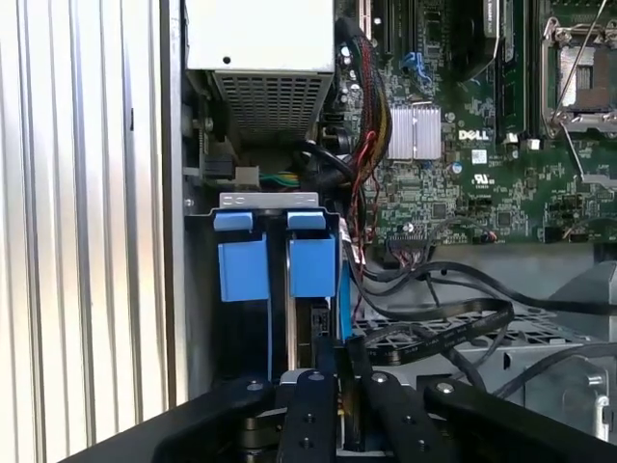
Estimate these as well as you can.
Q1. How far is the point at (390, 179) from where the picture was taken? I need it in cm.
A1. Depth: 31.5 centimeters.

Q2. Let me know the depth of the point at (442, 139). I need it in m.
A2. It's 0.319 meters away.

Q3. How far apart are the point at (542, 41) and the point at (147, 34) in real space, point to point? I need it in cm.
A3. 33.5 centimeters

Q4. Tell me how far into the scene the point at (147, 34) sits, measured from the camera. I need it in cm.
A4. It's roughly 31.0 centimeters from the lens.

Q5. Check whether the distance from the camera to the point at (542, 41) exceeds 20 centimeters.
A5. yes

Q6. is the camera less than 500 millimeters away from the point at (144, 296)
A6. yes

